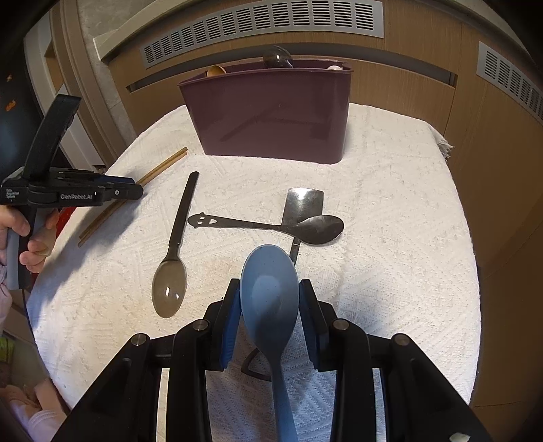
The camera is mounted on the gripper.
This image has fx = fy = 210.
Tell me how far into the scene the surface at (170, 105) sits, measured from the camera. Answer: Approximately 482 mm.
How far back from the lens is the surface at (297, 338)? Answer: The surface at (297, 338) sits about 118 mm away.
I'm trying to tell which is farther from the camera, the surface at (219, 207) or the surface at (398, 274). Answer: Looks like the surface at (219, 207).
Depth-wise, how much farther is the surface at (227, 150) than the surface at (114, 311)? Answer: 103 mm farther.
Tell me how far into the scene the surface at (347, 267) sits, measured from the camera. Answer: It's roughly 143 mm from the lens.
